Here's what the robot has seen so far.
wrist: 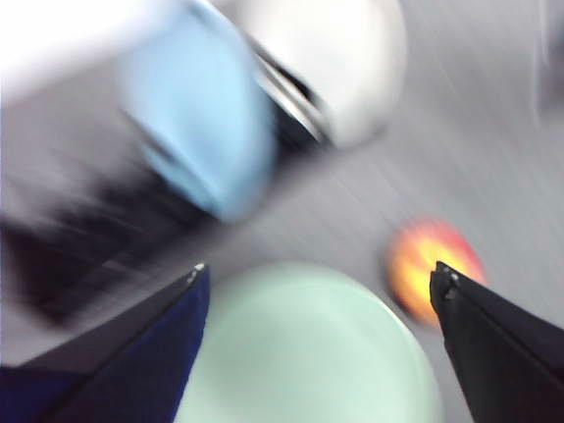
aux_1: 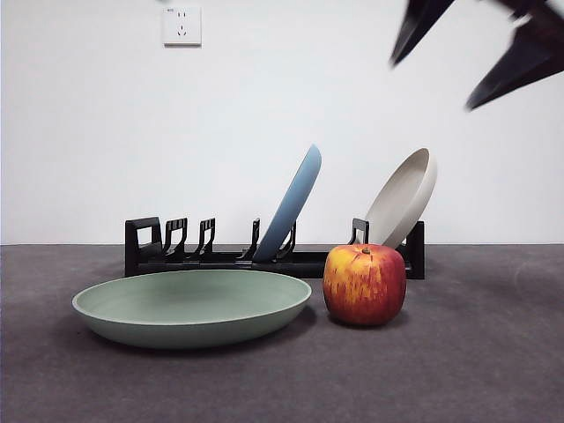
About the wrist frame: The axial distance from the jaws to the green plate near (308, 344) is 7.8 inches.
